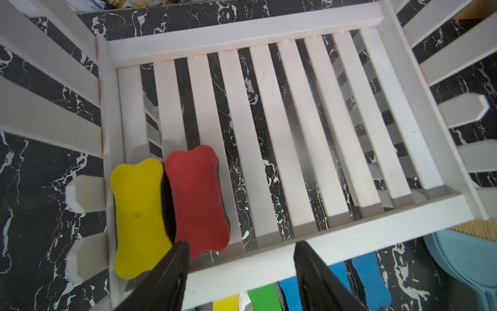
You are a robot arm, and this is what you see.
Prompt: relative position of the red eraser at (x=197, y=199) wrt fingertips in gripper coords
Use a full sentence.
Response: Relative to the jaws and in their own frame, the red eraser at (x=197, y=199) is 3.2 cm left, 0.6 cm up and 3.2 cm forward.

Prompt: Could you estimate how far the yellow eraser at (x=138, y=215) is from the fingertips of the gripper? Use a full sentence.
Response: Distance from the claw tips to the yellow eraser at (x=138, y=215) is estimated at 7.5 cm.

